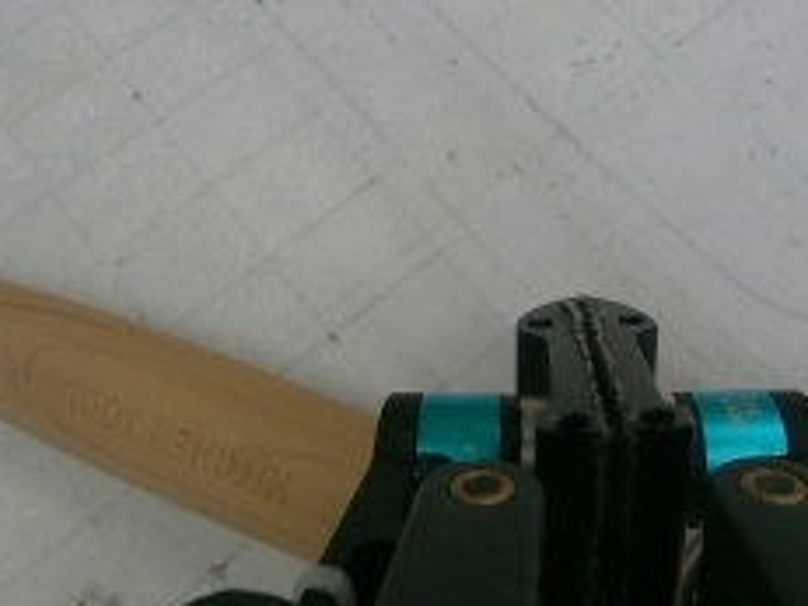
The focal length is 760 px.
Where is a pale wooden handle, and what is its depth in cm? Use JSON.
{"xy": [134, 418], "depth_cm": 11.1}
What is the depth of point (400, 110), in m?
0.143
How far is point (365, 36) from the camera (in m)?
0.150
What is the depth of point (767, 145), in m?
0.136
